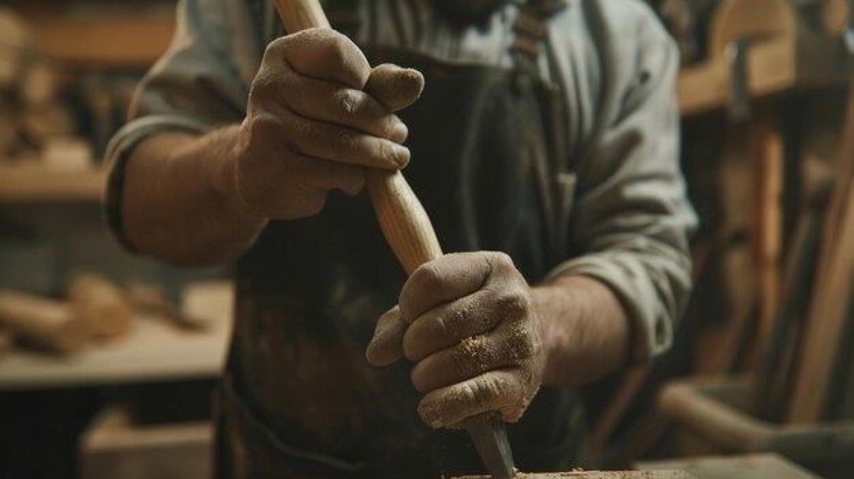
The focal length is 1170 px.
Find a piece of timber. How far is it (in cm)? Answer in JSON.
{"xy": [100, 305], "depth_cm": 153.6}
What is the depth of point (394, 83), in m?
0.765
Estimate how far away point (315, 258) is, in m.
0.875
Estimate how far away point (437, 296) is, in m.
0.758
